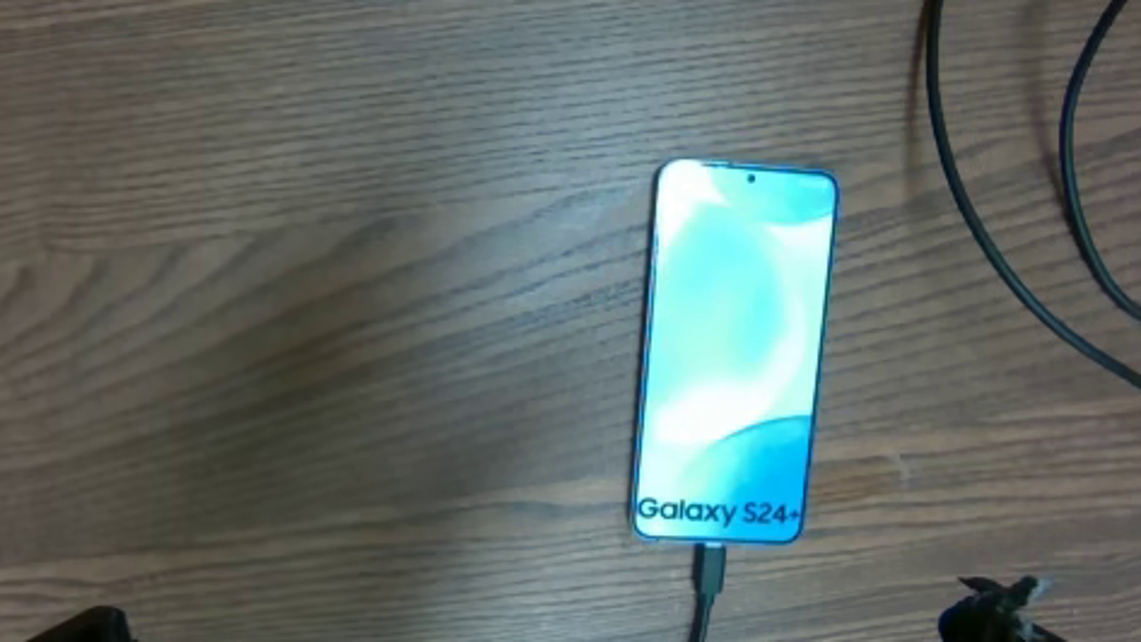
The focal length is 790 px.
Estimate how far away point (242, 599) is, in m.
0.333
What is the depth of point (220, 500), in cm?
32.7
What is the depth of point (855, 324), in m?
0.336
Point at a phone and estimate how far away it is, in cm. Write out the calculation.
Location: (741, 216)
Endpoints: (720, 542), (749, 164)
Size in pixels = √((749 − 720)² + (542 − 164)²) = 379 px
Real size ≈ 15.8 cm
Depth = focal length × real size ÷ size in pixels = 790 × 15.8 ÷ 379 = 32.9 cm
